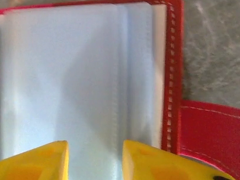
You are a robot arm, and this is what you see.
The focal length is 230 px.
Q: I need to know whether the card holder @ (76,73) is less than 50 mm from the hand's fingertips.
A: yes
